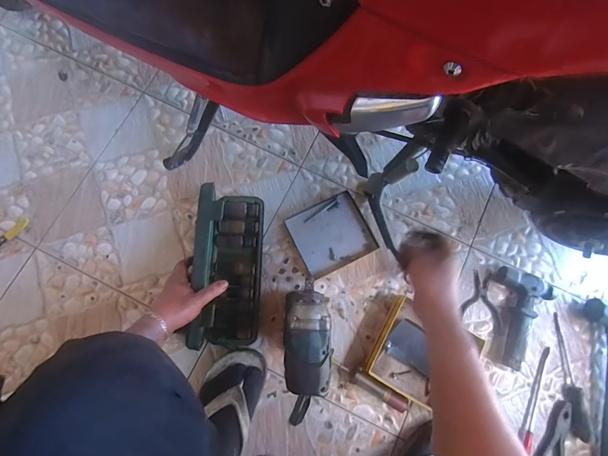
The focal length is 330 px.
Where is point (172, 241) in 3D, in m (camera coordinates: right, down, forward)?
(-0.276, 0.028, 0.691)

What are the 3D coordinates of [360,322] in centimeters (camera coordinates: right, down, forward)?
(11.3, 19.0, 66.4)

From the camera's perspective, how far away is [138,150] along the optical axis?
732mm

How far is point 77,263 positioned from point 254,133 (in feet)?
1.504

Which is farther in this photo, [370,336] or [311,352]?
[370,336]

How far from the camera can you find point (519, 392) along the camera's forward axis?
2.130 ft

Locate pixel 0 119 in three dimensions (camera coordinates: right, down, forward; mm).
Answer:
(-677, -243, 735)

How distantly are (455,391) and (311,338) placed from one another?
17.4cm

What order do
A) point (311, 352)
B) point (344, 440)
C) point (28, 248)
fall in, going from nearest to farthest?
point (311, 352), point (344, 440), point (28, 248)

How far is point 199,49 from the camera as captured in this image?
42.3 centimetres

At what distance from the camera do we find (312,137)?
751 mm

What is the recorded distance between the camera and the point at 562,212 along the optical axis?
16.18 inches

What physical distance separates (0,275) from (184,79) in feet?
1.895

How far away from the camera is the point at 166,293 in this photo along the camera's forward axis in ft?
1.733

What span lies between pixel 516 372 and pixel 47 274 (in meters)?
0.953

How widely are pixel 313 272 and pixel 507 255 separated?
1.377 feet

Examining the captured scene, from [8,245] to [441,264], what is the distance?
2.695ft

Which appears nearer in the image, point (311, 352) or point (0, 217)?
point (311, 352)

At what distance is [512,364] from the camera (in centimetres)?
63.4

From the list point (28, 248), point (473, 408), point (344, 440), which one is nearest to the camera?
point (473, 408)

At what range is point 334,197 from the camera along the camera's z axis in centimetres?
71.2

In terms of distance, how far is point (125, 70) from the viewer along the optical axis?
76.6 centimetres
